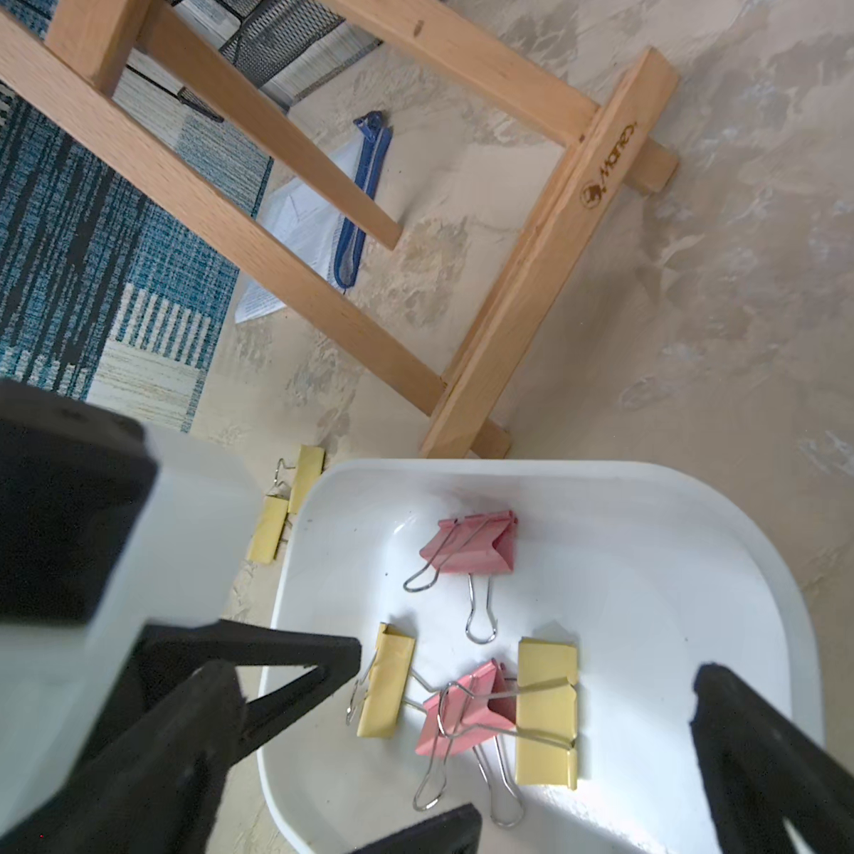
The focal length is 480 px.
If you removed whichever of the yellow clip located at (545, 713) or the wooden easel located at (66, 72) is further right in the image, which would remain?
the wooden easel
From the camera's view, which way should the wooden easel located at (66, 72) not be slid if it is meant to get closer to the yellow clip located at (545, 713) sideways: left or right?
left
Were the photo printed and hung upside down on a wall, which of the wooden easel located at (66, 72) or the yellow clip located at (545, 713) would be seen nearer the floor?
the wooden easel
